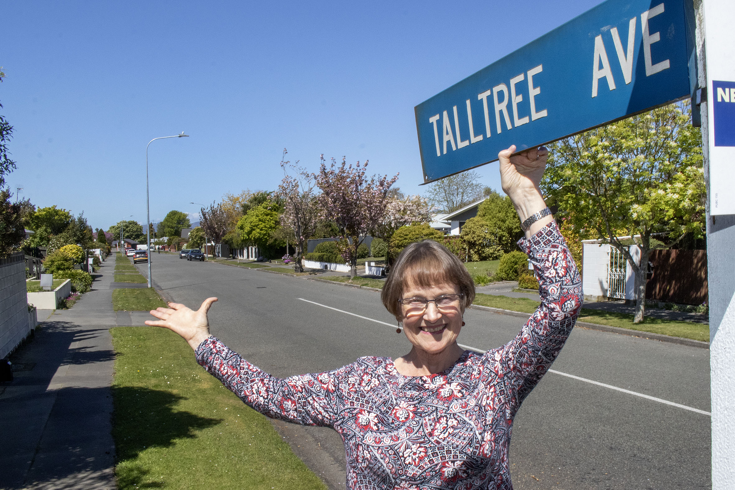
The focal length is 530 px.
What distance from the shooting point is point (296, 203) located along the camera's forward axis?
33.7 meters

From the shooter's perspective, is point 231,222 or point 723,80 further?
point 231,222

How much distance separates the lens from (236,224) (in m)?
58.5

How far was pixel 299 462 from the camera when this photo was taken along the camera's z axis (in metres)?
4.94

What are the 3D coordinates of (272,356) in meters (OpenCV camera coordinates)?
(-1.76, 2.07, 9.80)

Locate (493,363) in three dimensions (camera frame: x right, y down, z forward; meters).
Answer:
(0.41, 0.38, 1.71)

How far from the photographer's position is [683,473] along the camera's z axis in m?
4.64

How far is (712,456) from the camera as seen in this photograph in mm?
1442

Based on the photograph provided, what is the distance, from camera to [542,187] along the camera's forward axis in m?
12.4

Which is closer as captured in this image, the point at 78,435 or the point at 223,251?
the point at 78,435

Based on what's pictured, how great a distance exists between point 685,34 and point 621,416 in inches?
230

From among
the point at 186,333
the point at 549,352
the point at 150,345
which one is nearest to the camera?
the point at 549,352

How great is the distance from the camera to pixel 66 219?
39.8 metres

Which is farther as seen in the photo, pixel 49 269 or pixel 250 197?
pixel 250 197

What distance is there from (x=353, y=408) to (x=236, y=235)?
63.5 m

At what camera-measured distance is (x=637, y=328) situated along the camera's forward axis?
1177 centimetres

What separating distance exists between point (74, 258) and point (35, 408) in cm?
2125

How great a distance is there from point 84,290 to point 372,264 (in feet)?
51.8

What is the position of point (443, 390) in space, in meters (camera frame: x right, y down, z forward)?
(0.25, 0.48, 1.73)

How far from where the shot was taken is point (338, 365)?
8789mm

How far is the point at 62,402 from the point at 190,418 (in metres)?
1.92

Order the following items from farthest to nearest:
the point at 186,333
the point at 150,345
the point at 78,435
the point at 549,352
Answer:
the point at 150,345
the point at 78,435
the point at 186,333
the point at 549,352

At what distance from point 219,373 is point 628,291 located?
16.5 metres
